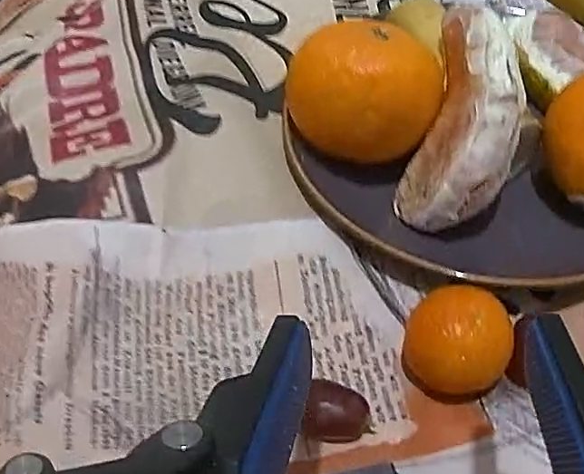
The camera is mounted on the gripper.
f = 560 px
(1) In this photo, does the spot at x=468, y=463 lie less than 39 cm from the point the shot was taken from?
Solution: yes
(2) From the camera's viewpoint, is the spot at x=16, y=19 closer in than the spot at x=128, y=0?
Solution: no
(3) From this vantage point, how far off is the spot at x=279, y=128 in cm? Round it.
Solution: around 26 cm
(4) What's the depth to the spot at x=12, y=420 in cm? Round it.
Solution: around 16 cm
(5) Less than 70 cm between the lens and the spot at x=57, y=94?
Solution: yes
(6) For this image, is the spot at x=517, y=41 less than 38 cm away from the camera?
Solution: yes
